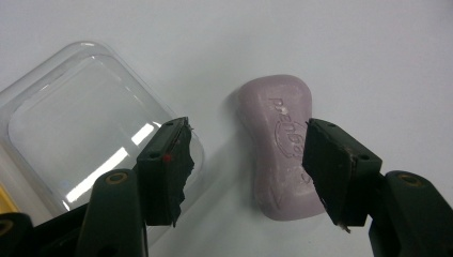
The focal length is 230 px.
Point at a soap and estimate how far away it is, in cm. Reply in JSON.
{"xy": [274, 96], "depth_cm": 14.5}
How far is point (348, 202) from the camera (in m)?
0.072
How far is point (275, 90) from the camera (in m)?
0.146
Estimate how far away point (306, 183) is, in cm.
13.2
